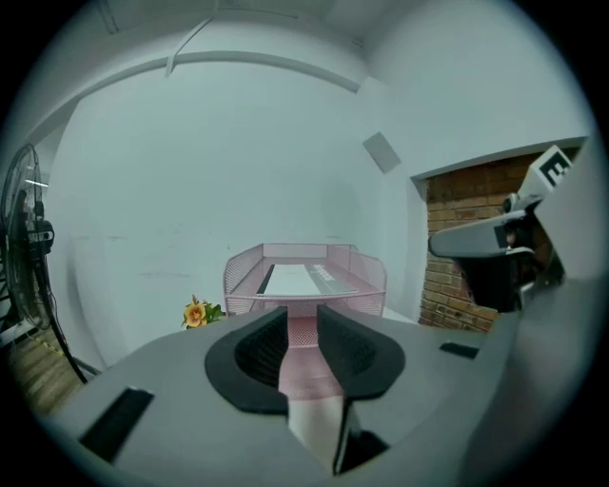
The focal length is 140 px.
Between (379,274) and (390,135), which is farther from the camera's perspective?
(390,135)

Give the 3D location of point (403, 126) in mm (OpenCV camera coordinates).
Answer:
(578, -659, 590)

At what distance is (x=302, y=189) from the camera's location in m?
0.598

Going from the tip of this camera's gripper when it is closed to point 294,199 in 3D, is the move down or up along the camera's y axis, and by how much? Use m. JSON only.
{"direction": "up", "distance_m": 0.231}

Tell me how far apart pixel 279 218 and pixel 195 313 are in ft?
1.412

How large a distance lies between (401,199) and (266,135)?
726 mm

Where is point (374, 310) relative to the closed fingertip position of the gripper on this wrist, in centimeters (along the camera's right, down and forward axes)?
(9.5, 4.7, 7.3)

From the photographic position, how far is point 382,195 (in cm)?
74.5

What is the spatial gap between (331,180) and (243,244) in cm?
48.9

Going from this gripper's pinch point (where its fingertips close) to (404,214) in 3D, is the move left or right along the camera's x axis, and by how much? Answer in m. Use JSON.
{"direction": "right", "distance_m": 0.513}

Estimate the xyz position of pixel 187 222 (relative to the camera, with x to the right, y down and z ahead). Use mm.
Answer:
(-436, -73, 456)

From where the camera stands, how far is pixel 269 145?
1.771ft

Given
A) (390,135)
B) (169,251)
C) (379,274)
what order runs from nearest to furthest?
(379,274)
(169,251)
(390,135)

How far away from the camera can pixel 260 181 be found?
538 mm

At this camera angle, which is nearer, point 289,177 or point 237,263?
point 237,263

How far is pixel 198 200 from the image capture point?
18.27 inches

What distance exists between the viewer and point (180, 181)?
431 millimetres

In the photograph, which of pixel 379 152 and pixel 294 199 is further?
pixel 379 152

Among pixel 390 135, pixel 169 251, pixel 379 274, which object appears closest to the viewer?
pixel 379 274

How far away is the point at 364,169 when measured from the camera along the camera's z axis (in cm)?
70.4

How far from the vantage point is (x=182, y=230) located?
449 mm

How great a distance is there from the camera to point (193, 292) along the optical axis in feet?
1.533

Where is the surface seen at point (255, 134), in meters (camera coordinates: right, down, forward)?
(-0.204, -0.460, 0.515)

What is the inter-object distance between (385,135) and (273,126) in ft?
1.844

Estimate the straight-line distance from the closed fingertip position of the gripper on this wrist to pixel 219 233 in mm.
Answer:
514

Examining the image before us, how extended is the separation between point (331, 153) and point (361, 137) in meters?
0.268

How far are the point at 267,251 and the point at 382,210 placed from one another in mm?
663
